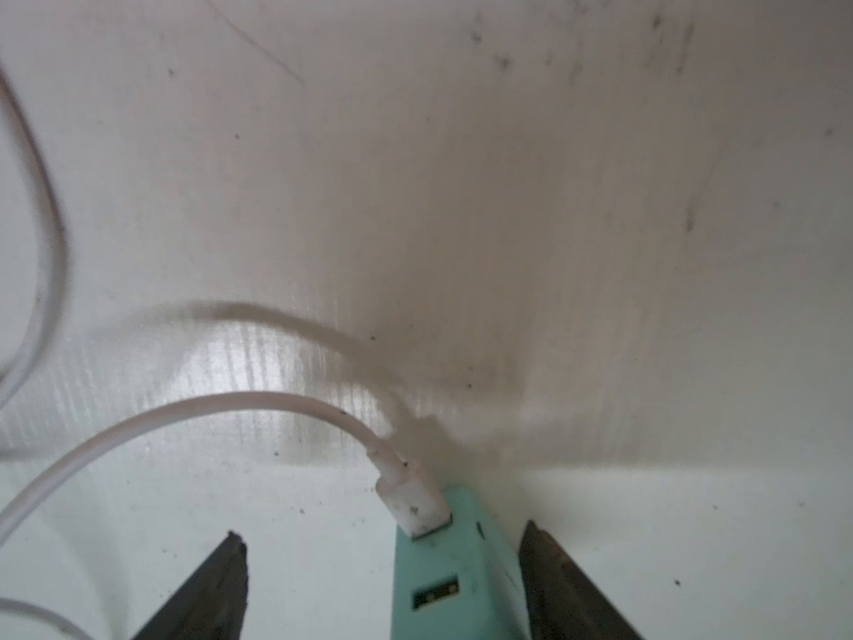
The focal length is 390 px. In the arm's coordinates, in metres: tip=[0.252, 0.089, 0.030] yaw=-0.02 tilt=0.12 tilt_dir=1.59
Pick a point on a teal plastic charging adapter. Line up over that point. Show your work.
Teal plastic charging adapter: at (458, 623)
Spot straight below the gripper: (383, 485)
Gap right in the picture ≈ 0.015 m
Gap up in the picture ≈ 0.000 m
Picture right, in the arm's axes = (cos(yaw), sin(yaw)) = (cos(-0.02), sin(-0.02)) = (1.000, -0.020)
Picture up, in the arm's axes = (-sin(yaw), cos(yaw)) = (0.020, 1.000)
Move = gap right * picture right + gap up * picture up = 0.015 * (1.000, -0.020) + 0.000 * (0.020, 1.000) = (0.015, 0.000) m
New position = tip + move = (0.252, 0.089) + (0.015, 0.000) = (0.267, 0.089) m
Distance to move = sqrt(0.015^2 + 0.000^2) = 0.015 m
Lined up before the move (within 0.02 m)? 0.015 < 0.02, so yes
